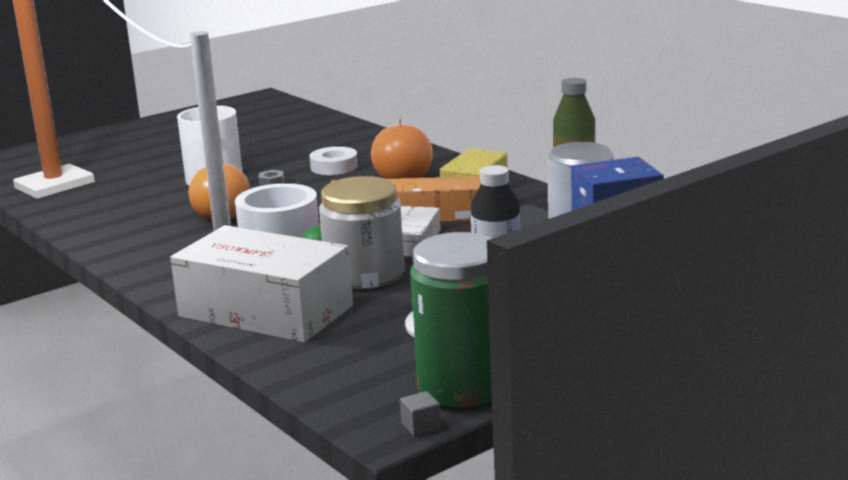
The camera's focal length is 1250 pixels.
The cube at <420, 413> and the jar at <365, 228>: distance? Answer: A straight line from the cube at <420, 413> to the jar at <365, 228> would be 0.31m long.
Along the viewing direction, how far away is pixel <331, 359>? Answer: The depth at pixel <331, 359> is 1.21m.
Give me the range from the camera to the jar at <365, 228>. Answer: The depth at the jar at <365, 228> is 1.32m.
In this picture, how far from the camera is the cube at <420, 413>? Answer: The estimated depth of the cube at <420, 413> from the camera is 1.06m.
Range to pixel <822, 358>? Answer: The depth at pixel <822, 358> is 1.04m.
